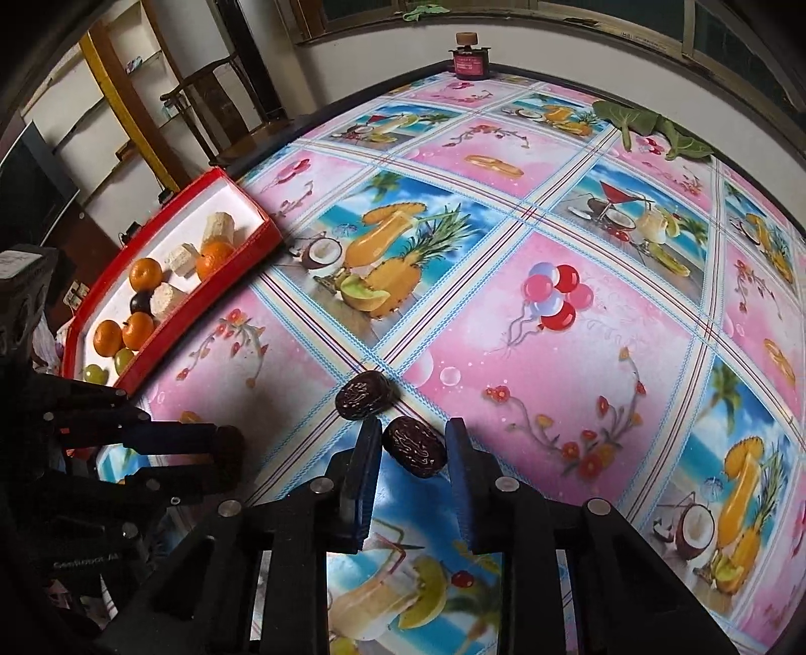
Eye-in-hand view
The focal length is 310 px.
Is the breadth of the dark purple round fruit located at <415, 446> smaller than 0.034 m?
yes
Find the depth of the dark purple round fruit located at <415, 446>.
0.12 m
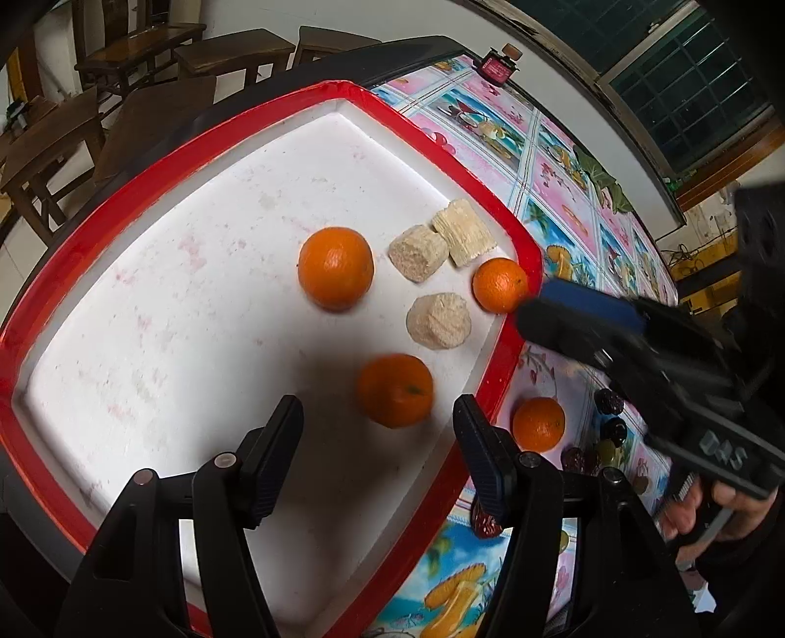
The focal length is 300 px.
Is the breadth of the orange located at <336, 260> smaller than 0.071 m?
yes
Find the depth of the orange located at <336, 260>.
0.12 m
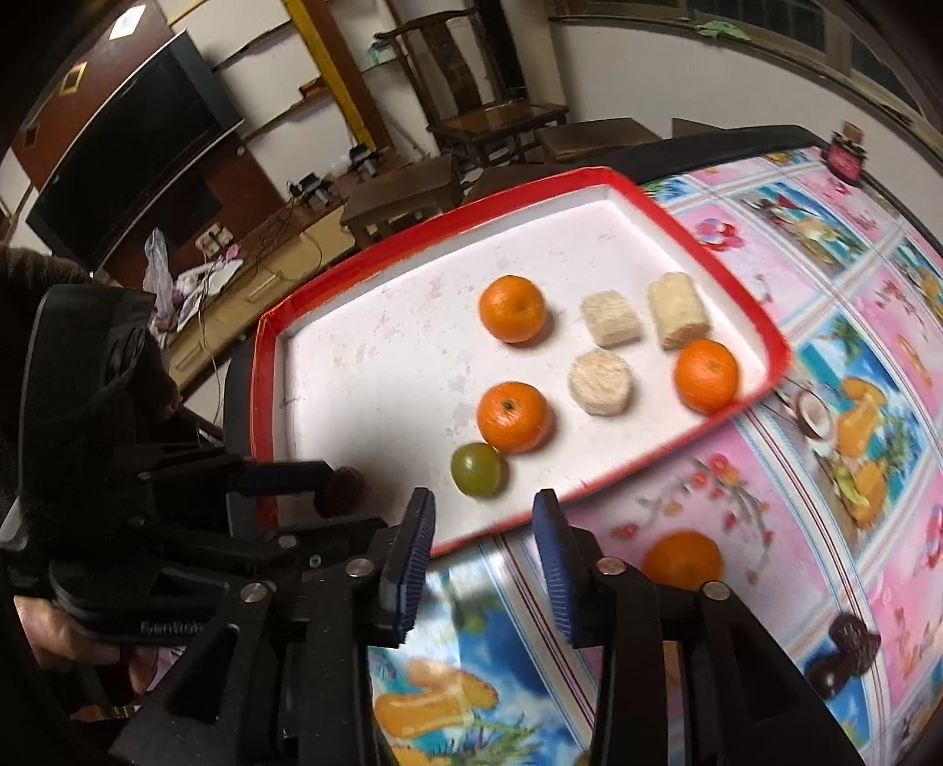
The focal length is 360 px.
Is the breadth of the green grape located at <476, 464> smaller than 0.01 m?
no
Find the depth of the green grape located at <476, 464>.
0.16 m
